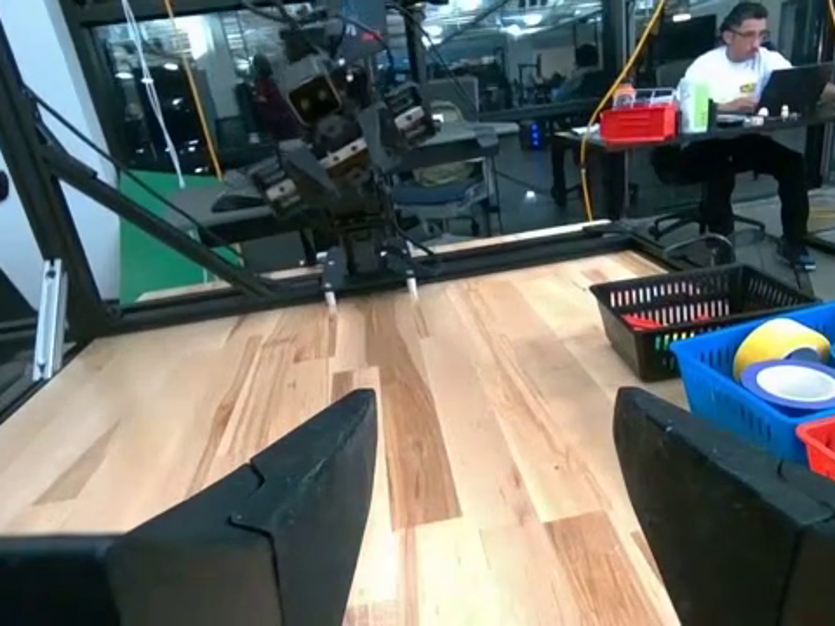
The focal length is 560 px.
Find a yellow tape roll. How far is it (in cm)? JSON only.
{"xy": [781, 338], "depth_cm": 37.7}
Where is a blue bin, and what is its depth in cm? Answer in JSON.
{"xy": [721, 400], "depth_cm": 35.6}
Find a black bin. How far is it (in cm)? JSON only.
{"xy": [701, 301], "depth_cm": 53.1}
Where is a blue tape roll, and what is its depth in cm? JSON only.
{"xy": [806, 388], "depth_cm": 33.3}
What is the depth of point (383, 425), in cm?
44.7
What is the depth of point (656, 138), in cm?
234.5
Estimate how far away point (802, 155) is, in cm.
254.9
